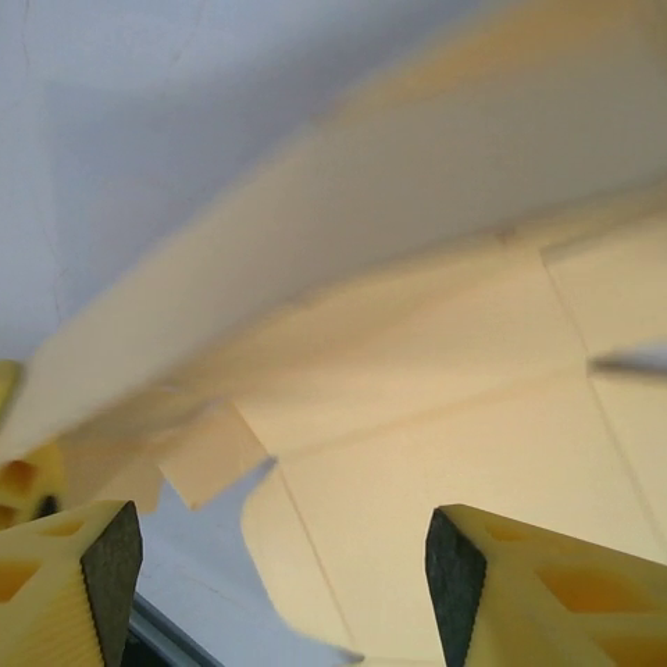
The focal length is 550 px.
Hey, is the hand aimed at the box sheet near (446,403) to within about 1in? Nope.
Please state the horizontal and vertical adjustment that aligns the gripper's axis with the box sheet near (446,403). It's 6.4cm right and 4.7cm down.
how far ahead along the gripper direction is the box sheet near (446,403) Close to 10.9cm.
